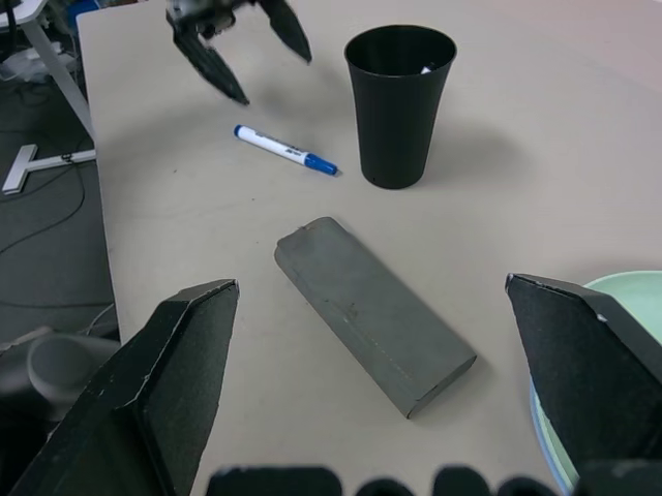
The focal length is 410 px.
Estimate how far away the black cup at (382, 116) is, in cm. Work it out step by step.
Real size ≈ 12.9 cm
Edges: (366, 177), (407, 26)
Size in the image = √((407 - 366)² + (177 - 26)²) = 156 px
Distance = focal length × real size / size in the image = 410 × 12.9 / 156 = 33.9 cm
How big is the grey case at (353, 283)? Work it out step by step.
Real size ≈ 15.1 cm
Edges: (304, 226), (443, 389)
Size in the image = √((443 - 304)² + (389 - 226)²) = 214 px
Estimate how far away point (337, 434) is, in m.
0.246
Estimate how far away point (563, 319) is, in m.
0.080
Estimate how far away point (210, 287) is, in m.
0.093
